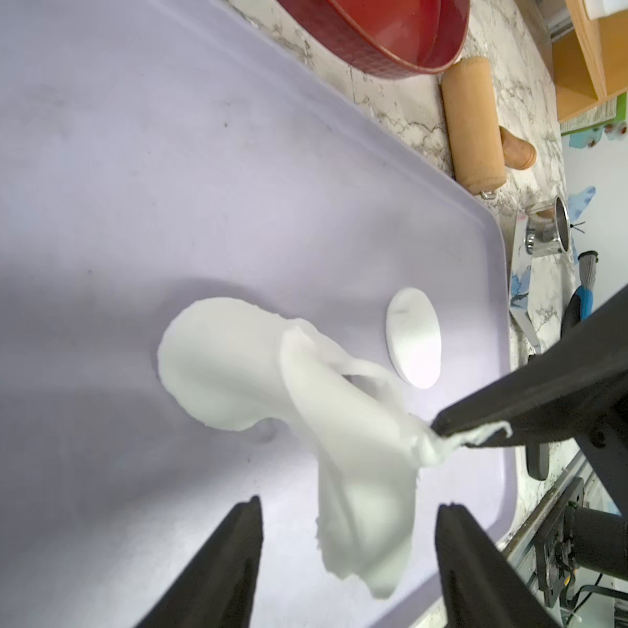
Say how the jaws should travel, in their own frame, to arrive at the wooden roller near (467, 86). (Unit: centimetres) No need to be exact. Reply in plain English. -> It's 10 cm to the right, 12 cm up and 27 cm forward in the gripper's frame.
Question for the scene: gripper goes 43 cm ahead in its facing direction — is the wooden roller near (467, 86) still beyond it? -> no
